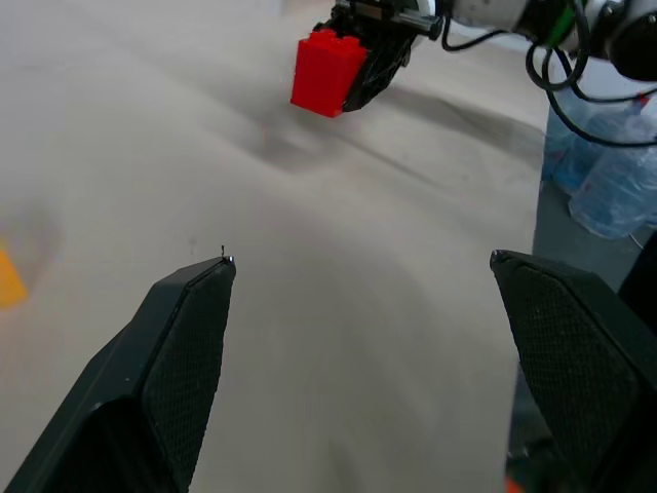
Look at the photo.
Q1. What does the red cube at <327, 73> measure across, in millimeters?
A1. 38 mm

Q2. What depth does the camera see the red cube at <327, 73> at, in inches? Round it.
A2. 9 in

